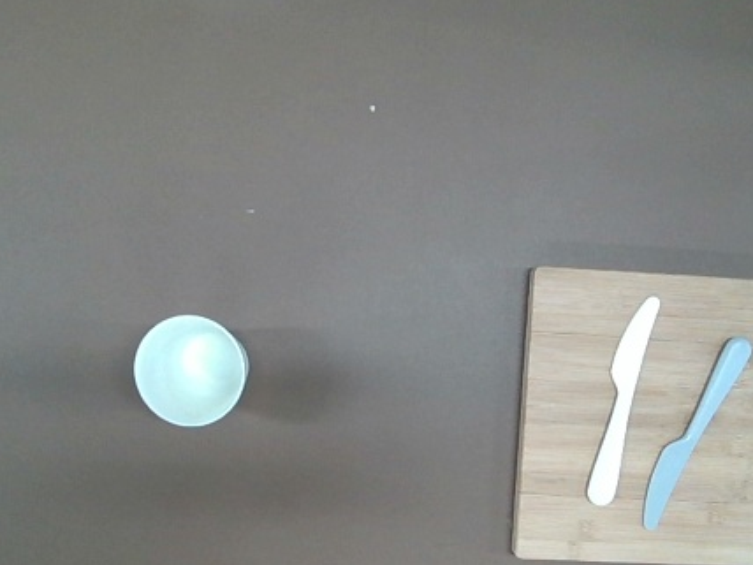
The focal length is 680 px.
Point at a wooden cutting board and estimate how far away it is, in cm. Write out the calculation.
Pixel: (743, 509)
Opposite edges: (709, 564), (727, 278)
Span in the image = √((727 - 709)² + (564 - 278)²) = 287 px
Actual span ≈ 23.7 cm
Distance = focal length · actual span / span in the image = 680 · 23.7 / 287 = 56.2 cm
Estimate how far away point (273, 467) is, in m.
0.56
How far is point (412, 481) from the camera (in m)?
0.56
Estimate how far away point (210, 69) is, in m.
0.53
